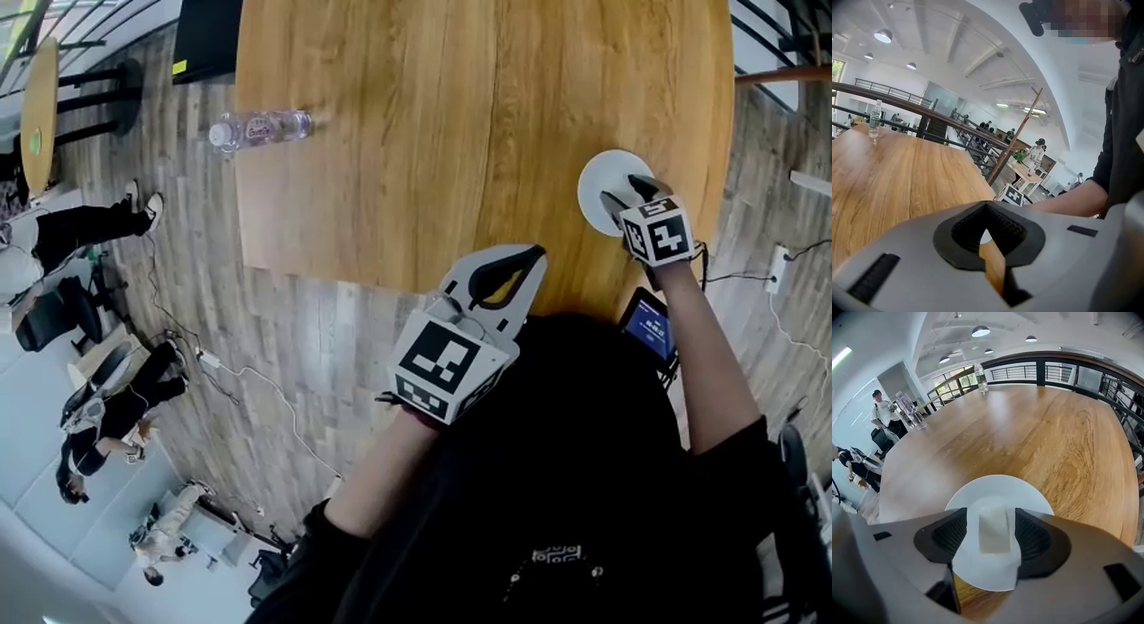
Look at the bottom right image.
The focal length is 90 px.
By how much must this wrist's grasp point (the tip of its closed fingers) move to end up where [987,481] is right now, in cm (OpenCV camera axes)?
(0.5, -2.8, 3.2)

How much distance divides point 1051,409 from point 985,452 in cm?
26.5

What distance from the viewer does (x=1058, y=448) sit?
15.2cm

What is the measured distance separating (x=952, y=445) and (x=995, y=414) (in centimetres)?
17.9

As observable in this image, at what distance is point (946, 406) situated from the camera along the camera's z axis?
1.828 ft

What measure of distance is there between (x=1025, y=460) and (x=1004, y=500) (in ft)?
0.27

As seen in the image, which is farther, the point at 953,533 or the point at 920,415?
the point at 920,415

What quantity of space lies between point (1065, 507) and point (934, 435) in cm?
42.7

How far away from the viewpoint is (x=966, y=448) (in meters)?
0.22

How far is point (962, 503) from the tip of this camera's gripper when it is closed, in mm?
48

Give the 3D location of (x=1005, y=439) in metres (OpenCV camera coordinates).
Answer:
(0.040, -0.065, 0.202)

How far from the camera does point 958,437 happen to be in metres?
0.26

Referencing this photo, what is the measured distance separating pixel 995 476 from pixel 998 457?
0.05 metres

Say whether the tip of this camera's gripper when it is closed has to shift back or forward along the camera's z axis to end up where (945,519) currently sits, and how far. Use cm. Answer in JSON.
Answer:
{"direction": "back", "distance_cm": 4.5}

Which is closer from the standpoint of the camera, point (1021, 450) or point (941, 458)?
point (1021, 450)

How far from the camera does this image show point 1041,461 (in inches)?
5.87

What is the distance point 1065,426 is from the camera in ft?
0.58

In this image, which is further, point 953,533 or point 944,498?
point 944,498

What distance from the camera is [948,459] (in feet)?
0.71

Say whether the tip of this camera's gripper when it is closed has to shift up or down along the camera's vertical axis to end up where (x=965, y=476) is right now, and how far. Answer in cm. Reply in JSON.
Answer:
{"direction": "up", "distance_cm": 3.3}

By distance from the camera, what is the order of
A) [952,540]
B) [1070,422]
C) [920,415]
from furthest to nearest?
[920,415] > [1070,422] > [952,540]

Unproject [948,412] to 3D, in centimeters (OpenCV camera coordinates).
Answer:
(-23.3, -32.1, 45.9)

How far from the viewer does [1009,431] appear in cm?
21.6

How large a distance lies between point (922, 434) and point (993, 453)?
1.321ft

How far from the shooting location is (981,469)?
175mm

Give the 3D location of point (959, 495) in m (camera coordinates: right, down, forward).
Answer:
(-0.044, 0.043, 0.138)

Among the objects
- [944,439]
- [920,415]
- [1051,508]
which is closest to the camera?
[1051,508]
